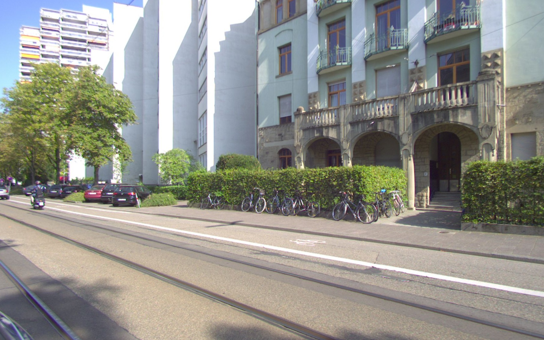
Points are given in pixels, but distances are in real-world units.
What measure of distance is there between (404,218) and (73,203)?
82.2 ft

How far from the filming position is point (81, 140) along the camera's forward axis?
90.2 feet

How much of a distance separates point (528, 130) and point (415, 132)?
168 inches

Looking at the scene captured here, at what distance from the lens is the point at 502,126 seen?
43.2 feet

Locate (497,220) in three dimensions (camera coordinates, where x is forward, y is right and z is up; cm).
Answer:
(876, 622, -135)

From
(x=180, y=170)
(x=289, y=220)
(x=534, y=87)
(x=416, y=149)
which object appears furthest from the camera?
(x=180, y=170)

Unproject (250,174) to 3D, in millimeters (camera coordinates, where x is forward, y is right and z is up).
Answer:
(15573, -1031, -205)

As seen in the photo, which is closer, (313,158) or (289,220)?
(289,220)

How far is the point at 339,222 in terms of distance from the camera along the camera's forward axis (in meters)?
11.1

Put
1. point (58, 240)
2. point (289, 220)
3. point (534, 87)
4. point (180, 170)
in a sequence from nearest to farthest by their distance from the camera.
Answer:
point (58, 240) < point (289, 220) < point (534, 87) < point (180, 170)

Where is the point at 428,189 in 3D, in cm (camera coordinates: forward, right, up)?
(1508, 742, -89)

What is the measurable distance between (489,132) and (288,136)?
1194 cm

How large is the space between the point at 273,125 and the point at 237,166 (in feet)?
18.3

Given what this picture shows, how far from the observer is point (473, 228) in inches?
355

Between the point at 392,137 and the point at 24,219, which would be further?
the point at 392,137

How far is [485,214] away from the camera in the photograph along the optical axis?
353 inches

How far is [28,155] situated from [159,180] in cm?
3207

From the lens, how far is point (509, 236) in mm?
7924

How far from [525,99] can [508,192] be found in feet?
22.7

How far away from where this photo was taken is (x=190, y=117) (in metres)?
34.9

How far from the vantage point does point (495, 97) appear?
12219mm

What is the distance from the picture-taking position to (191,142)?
114 feet

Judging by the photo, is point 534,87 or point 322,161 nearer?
point 534,87
